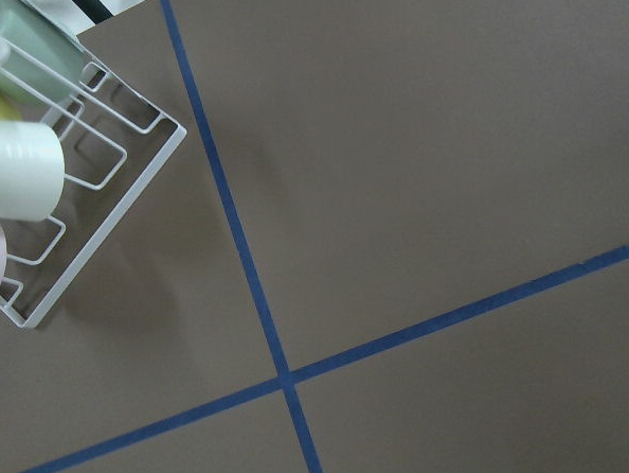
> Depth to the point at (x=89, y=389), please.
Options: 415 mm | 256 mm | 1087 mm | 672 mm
415 mm
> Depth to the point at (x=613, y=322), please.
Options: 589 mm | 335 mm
335 mm
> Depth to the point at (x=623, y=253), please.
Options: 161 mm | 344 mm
344 mm
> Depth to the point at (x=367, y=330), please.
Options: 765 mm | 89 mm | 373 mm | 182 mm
373 mm
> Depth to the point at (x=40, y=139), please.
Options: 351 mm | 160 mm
351 mm
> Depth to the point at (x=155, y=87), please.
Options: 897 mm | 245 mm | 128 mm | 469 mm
469 mm
